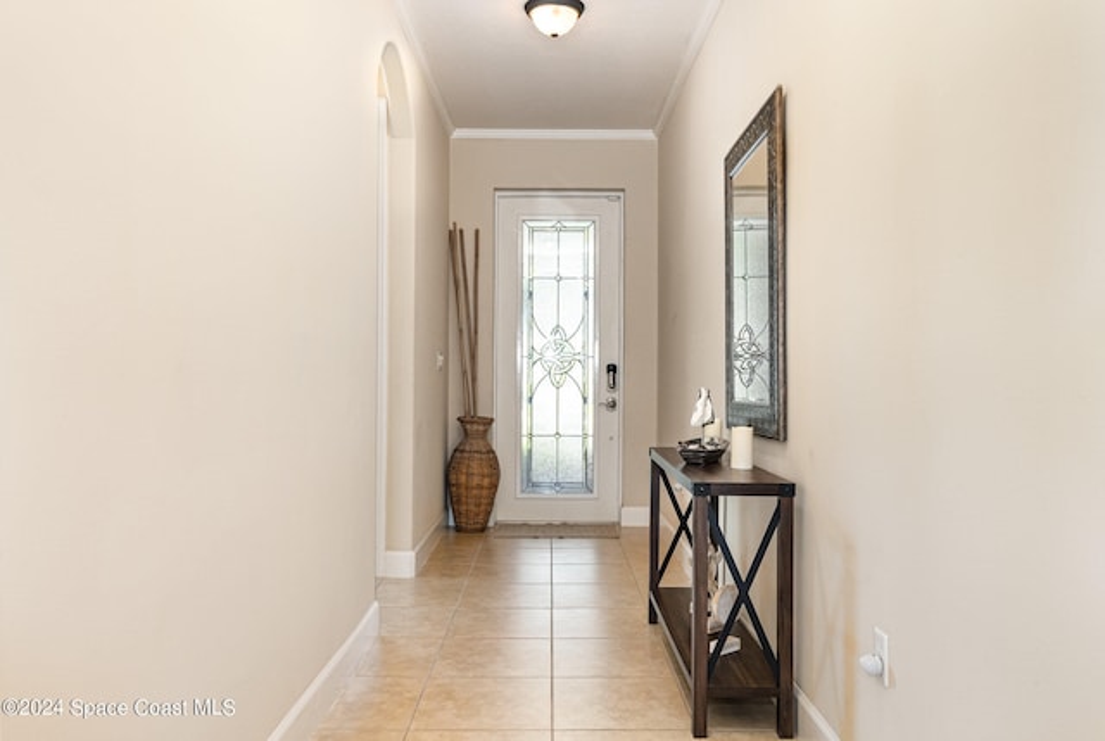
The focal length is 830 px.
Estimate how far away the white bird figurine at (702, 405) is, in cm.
304.9
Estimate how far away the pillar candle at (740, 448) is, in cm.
270.1
